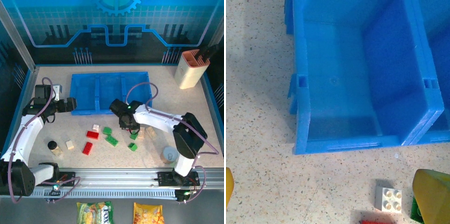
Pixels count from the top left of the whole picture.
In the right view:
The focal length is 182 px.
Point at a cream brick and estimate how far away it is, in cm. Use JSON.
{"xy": [388, 199], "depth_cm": 25.6}
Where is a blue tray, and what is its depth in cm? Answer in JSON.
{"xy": [300, 116], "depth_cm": 16.5}
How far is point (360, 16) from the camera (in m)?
0.306
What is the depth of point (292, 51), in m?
0.298
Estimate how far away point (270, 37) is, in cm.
29.5
